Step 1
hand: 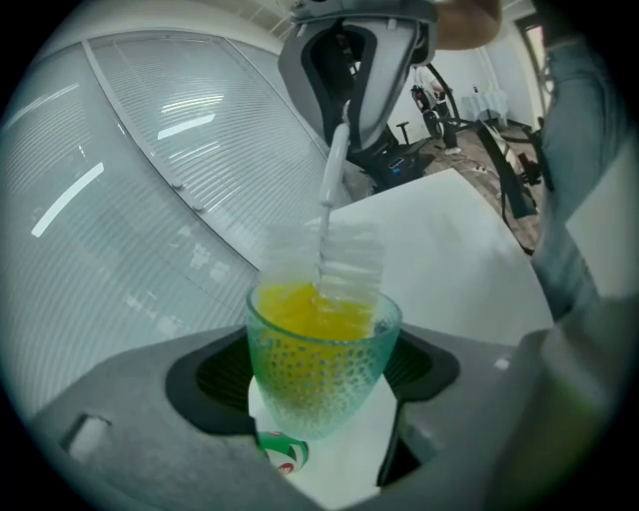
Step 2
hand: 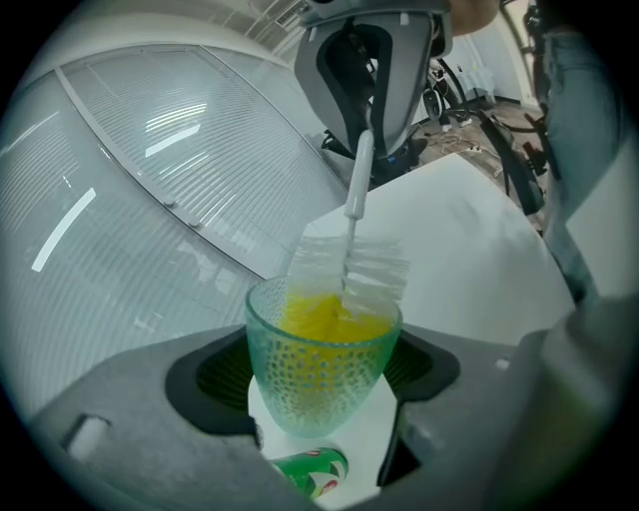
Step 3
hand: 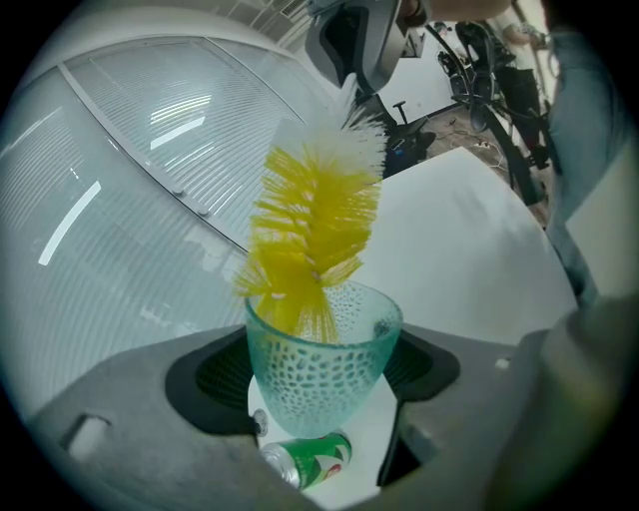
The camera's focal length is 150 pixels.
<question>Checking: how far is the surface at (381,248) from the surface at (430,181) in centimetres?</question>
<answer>23.6</answer>
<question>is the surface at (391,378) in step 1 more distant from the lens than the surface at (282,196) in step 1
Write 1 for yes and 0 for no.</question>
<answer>0</answer>
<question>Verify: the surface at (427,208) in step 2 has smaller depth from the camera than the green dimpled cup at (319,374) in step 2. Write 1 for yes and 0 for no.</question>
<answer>0</answer>
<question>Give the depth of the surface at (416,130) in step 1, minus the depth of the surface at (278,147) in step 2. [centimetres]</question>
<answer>145.9</answer>
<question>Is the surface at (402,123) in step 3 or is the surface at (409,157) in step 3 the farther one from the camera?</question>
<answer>surface at (402,123) in step 3</answer>
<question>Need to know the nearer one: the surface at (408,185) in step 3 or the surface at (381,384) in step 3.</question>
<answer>surface at (381,384) in step 3</answer>
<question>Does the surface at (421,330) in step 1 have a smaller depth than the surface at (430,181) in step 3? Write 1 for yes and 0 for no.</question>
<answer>1</answer>
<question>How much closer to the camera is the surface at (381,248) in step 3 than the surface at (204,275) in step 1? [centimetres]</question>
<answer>5.1</answer>
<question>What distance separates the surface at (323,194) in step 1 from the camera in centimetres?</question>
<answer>7.1</answer>
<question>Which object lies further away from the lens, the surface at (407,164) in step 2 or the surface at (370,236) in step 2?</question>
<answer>surface at (407,164) in step 2</answer>
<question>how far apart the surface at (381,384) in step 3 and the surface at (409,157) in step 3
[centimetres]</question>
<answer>154.2</answer>
